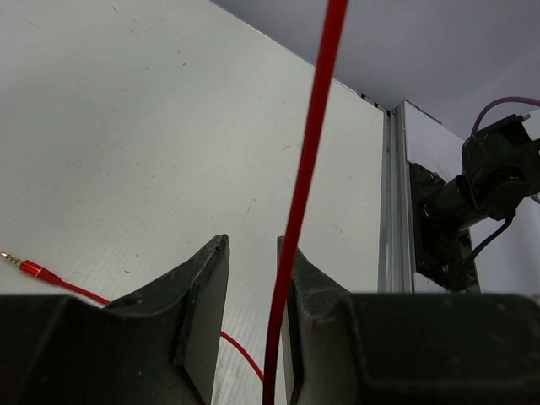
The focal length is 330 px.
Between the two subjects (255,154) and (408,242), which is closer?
(255,154)

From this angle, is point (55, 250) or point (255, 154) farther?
point (255, 154)

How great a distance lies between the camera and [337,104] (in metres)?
0.520

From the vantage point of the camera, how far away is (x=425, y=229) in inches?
16.75

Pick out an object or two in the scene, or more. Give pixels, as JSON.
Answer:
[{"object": "cable", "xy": [308, 169]}]

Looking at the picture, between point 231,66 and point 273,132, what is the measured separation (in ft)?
0.399

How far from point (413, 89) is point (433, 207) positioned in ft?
0.957

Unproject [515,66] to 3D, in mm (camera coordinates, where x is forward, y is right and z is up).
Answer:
(550, 423, 234)

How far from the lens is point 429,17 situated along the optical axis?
20.92 inches

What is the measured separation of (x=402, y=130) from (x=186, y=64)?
37.9 centimetres

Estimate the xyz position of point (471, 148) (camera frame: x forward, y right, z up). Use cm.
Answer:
(38.3, 24.2, 6.7)

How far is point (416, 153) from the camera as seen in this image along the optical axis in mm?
542

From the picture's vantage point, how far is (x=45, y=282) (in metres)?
0.213

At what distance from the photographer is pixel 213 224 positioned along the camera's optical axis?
0.296 metres

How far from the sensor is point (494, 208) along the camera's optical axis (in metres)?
0.374

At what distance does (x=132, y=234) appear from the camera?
25.7 centimetres

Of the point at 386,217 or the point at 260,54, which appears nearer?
the point at 386,217

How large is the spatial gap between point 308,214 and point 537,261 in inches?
17.79
